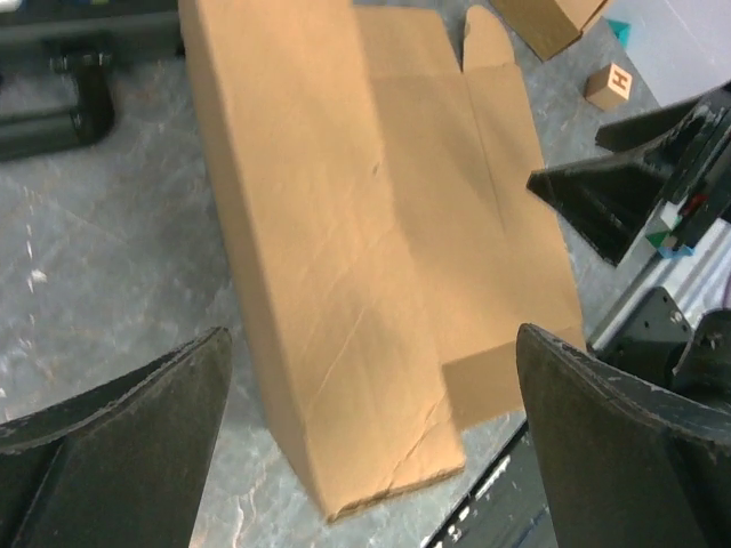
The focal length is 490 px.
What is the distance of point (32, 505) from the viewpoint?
6.5 centimetres

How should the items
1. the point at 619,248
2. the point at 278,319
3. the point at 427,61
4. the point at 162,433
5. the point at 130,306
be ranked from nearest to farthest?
1. the point at 162,433
2. the point at 278,319
3. the point at 619,248
4. the point at 130,306
5. the point at 427,61

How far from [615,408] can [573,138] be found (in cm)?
47.1

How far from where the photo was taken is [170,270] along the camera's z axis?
342 millimetres

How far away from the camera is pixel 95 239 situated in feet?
1.07

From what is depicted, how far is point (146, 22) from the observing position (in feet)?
0.99

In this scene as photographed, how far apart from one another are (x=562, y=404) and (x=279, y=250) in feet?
0.37

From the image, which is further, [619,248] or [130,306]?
[130,306]

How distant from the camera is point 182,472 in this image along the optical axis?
112 mm

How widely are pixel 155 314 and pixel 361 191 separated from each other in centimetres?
20.7

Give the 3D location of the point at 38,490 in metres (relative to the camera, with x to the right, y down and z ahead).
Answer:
(-0.043, 0.029, 0.066)

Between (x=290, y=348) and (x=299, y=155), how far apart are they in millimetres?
72

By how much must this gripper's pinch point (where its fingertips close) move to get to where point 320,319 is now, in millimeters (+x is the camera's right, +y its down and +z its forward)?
(-19, -2, 35)

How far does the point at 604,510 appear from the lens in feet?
0.30

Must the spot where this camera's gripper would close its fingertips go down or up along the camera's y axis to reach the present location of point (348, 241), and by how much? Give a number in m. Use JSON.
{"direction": "up", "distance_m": 0.032}

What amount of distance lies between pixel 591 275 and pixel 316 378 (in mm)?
386

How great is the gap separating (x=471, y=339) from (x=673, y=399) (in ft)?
1.10

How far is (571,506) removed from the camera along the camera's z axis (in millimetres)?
107

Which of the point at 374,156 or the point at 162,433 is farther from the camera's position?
the point at 374,156

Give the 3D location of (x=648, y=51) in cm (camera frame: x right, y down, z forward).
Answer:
(33.4, -26.3, 57.0)

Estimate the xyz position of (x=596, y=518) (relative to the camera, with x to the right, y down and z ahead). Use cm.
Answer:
(4.5, 4.8, 9.5)

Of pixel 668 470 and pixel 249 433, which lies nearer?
pixel 668 470

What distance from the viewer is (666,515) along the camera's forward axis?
0.234 ft

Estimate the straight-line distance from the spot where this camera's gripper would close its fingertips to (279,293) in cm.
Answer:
4.8

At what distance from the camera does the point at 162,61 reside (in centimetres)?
35.7

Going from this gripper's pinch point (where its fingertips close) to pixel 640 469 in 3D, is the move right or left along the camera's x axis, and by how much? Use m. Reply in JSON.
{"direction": "right", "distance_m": 0.042}

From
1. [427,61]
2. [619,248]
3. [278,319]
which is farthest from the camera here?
[427,61]
